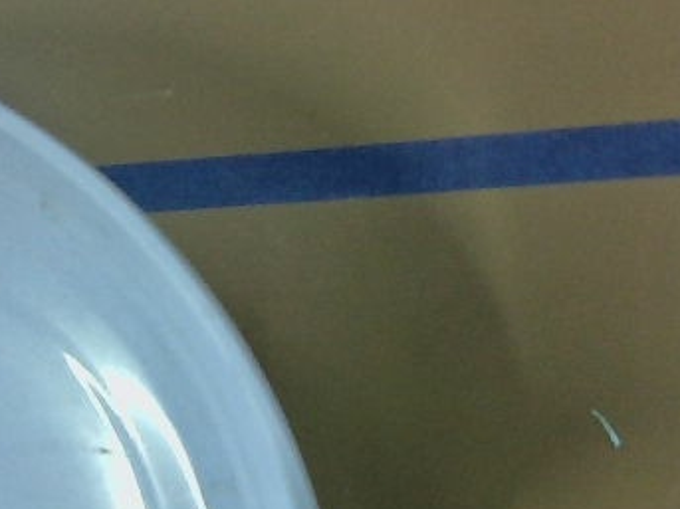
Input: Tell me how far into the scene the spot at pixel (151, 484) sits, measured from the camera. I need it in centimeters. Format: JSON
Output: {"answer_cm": 16.7}
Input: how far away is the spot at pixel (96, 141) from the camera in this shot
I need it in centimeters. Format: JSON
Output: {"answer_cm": 18.1}
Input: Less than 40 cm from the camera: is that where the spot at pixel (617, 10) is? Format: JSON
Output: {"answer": true}
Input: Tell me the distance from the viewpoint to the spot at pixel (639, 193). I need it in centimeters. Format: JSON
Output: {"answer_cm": 17.2}
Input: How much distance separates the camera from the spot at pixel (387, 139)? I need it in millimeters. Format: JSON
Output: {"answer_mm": 175}
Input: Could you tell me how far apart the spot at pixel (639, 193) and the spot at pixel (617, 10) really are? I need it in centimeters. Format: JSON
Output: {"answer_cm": 3.2}
